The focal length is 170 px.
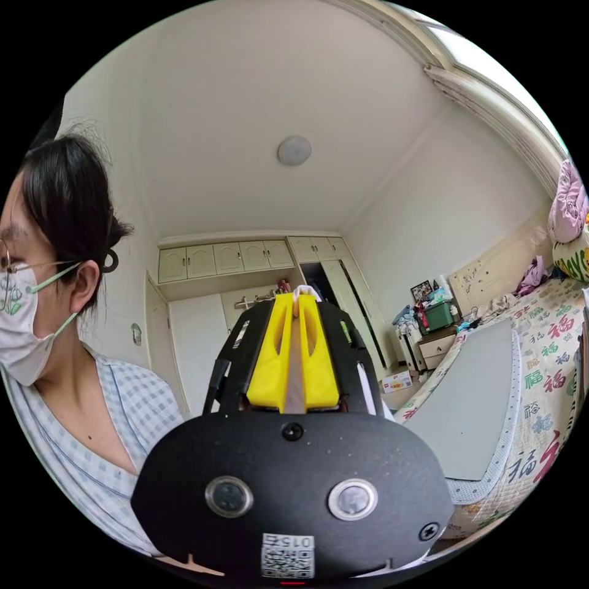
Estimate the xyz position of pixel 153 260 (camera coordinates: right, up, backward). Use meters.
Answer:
(-1.948, 0.548, -1.874)

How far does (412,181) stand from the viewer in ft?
6.518

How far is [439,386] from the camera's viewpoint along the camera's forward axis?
72.7cm

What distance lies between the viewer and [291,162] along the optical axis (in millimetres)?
1733

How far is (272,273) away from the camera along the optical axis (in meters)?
2.966

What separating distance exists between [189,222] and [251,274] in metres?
1.249

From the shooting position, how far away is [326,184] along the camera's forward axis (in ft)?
7.364

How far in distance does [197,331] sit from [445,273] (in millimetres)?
4063

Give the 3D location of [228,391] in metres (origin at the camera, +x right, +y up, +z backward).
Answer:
(-0.027, -0.036, -0.061)

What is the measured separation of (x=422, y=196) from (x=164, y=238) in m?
3.981

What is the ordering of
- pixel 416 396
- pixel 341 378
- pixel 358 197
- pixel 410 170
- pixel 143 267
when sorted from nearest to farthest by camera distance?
pixel 341 378, pixel 416 396, pixel 143 267, pixel 410 170, pixel 358 197

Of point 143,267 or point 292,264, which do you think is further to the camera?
point 292,264

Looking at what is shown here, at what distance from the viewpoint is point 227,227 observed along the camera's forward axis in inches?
98.55

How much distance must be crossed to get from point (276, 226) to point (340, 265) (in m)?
1.410

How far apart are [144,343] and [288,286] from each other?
2483 millimetres

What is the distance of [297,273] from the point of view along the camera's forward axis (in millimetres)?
2962

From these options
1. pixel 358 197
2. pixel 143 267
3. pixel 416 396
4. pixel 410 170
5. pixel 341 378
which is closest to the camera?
pixel 341 378

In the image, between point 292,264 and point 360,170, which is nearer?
point 360,170

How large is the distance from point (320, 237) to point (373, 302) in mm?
1661

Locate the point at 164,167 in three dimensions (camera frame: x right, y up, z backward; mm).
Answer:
(-1367, 1381, -1170)

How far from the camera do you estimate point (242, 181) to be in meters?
1.791

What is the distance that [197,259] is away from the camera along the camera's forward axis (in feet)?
7.806
